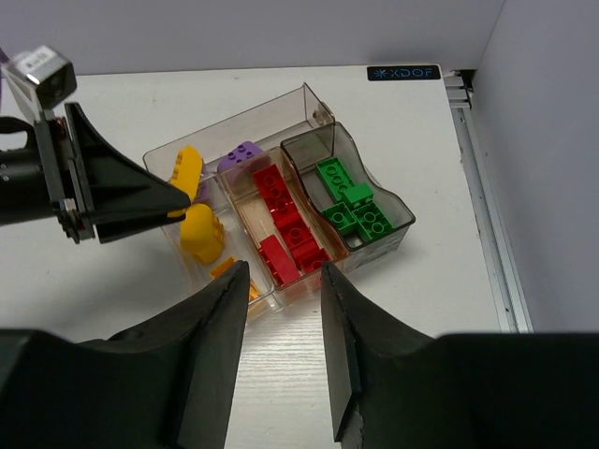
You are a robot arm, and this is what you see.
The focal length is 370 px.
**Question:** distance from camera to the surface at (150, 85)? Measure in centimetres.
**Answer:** about 58.9 centimetres

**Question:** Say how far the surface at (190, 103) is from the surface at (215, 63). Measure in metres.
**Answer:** about 0.082 metres

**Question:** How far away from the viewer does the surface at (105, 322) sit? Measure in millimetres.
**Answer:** about 406 millimetres

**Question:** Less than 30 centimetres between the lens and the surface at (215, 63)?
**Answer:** no

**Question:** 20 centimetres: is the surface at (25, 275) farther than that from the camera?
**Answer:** yes

